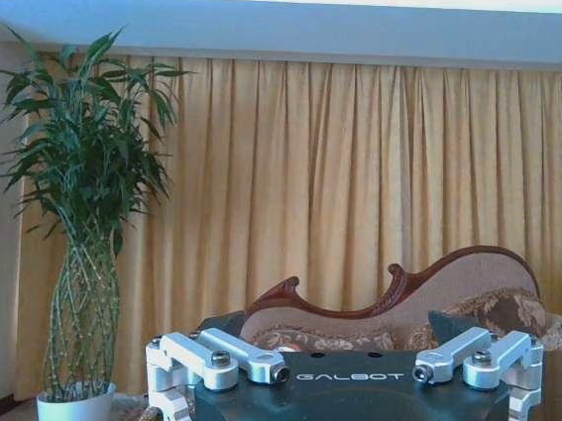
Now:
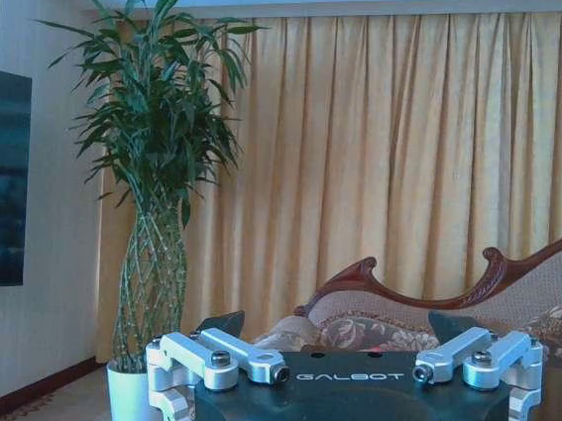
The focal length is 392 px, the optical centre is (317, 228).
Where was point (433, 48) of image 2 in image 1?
[343, 92]
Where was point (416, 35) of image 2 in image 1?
[329, 80]
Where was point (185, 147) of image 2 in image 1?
[118, 180]
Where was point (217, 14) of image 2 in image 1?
[144, 52]
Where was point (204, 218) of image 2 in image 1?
[134, 246]
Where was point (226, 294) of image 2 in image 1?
[157, 318]
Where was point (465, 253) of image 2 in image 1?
[376, 268]
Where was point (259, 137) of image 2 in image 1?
[187, 168]
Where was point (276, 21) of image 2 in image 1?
[202, 62]
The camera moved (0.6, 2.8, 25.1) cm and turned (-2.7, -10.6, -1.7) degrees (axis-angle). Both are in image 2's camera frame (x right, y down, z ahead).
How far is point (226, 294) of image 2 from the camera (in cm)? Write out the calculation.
In image 1: (157, 318)
Lens distortion: small
Without the rotation = (157, 318) rotated by (2.7, 10.6, 1.7) degrees = (235, 291)
Disparity in x = 235 - 226 = 9 px, too small to triangulate
Depth by eye: about 247.9 cm
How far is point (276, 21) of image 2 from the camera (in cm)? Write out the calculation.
In image 1: (202, 62)
Lens distortion: small
Without the rotation = (202, 62) rotated by (2.7, 10.6, 1.7) degrees = (281, 44)
Disparity in y = 44 - 21 = 23 px
Pixels from centre = 44 - 228 = -184 px
Depth = (focal length * move down - pixels from centre * move ahead) / disparity = (392 * 2.8 - (-184) * 25.1) / 23 = (1097.6 - (-4618.4)) / 23 = 5716 / 23 = 248.5 cm
